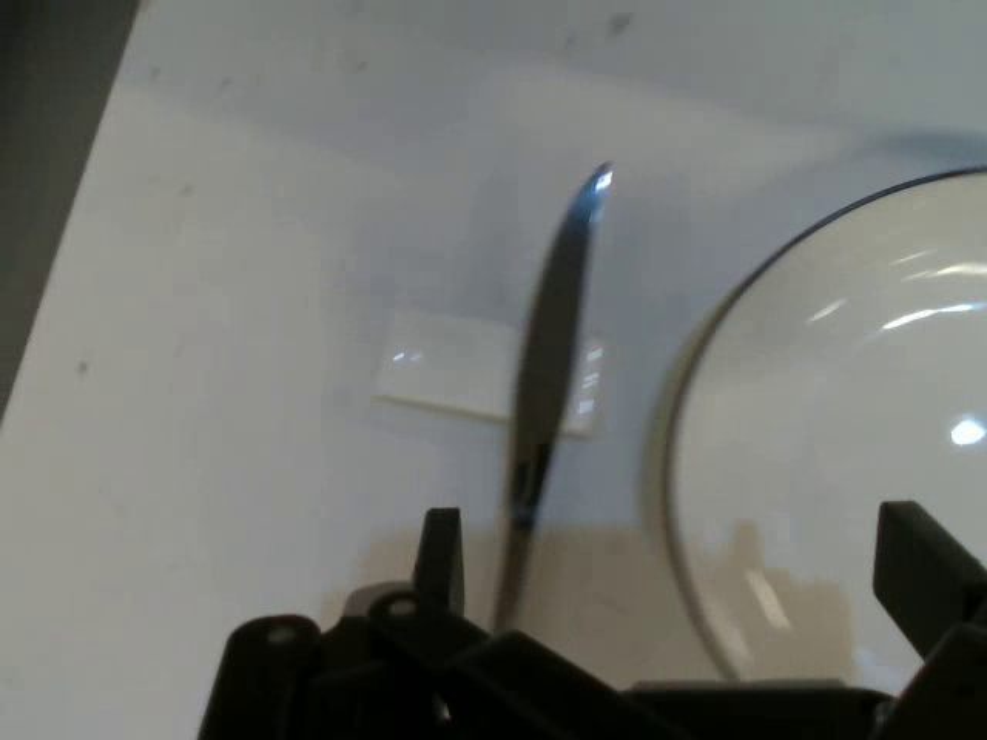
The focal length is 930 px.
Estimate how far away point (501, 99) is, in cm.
33.3
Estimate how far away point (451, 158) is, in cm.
33.4
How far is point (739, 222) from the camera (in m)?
0.309
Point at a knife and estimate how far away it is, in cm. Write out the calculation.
Position in the image: (546, 366)
Edge pixels: (516, 389), (567, 401)
Size in the image = sqrt((567 - 516)^2 + (401 - 389)^2) = 52 px
Physical size ≈ 1.8 cm
Depth = focal length * physical size / size in the image = 930 * 1.8 / 52 = 32.2 cm
